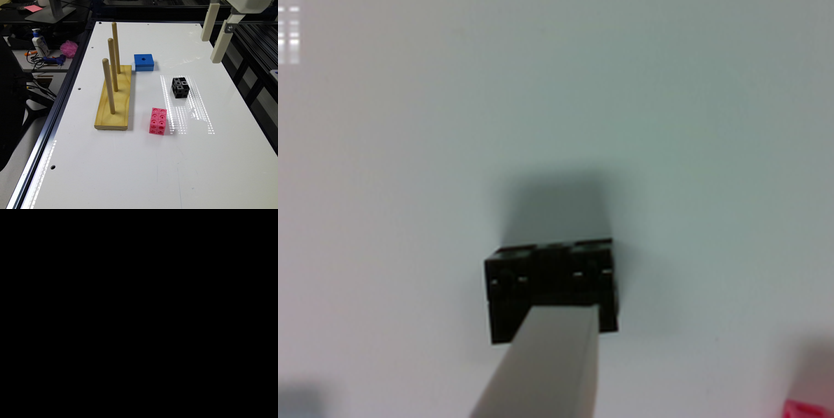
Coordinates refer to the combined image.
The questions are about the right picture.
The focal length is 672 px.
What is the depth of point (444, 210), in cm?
34.1
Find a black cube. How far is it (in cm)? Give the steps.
Pixel: (547, 272)
Edges: (487, 297), (615, 283)
Span in pixels = √((615 - 487)² + (297 - 283)²) = 129 px
Actual span ≈ 5.8 cm
Depth = focal length · actual span / span in pixels = 672 · 5.8 / 129 = 30.2 cm
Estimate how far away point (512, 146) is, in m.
0.34
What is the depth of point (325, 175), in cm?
34.0
